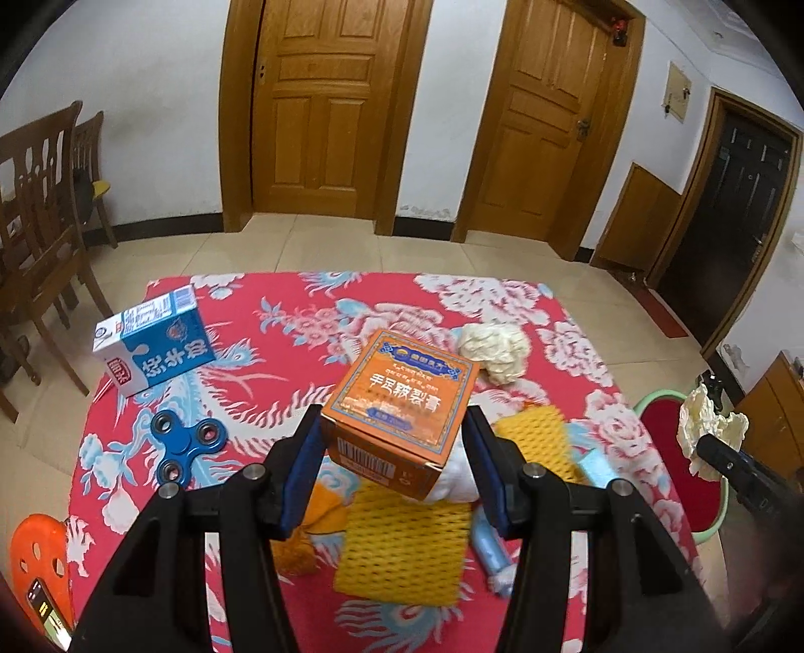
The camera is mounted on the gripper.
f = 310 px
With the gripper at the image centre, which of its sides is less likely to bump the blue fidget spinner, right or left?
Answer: Right.
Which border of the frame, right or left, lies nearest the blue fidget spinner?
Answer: Left.
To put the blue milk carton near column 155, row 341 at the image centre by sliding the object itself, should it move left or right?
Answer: Right.
